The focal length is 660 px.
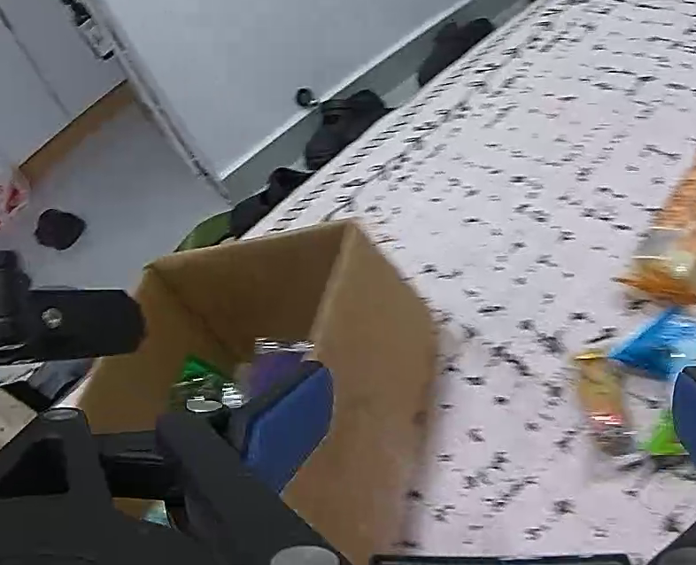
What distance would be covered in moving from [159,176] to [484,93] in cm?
153.2

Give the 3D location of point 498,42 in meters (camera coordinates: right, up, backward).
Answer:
(0.125, 0.207, -0.533)

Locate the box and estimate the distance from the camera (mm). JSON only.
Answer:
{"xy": [359, 338], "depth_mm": 285}

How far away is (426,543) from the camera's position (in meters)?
0.288

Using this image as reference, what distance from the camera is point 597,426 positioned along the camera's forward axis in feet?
0.874

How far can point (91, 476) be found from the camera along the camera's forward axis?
0.081 meters

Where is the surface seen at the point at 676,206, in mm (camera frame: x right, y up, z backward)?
(167, 37, -306)

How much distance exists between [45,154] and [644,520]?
8.693ft

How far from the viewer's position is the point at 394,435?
0.960ft

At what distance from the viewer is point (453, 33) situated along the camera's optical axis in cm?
150.0

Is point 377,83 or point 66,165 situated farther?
point 66,165

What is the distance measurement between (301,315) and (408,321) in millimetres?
77

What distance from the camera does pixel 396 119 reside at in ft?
1.734

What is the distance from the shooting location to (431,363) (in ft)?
1.091

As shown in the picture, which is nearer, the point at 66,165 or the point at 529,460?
the point at 529,460

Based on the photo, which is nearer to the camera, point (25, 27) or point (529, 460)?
point (529, 460)

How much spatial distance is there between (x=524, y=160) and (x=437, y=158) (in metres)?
0.075

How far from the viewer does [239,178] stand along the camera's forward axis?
1522mm
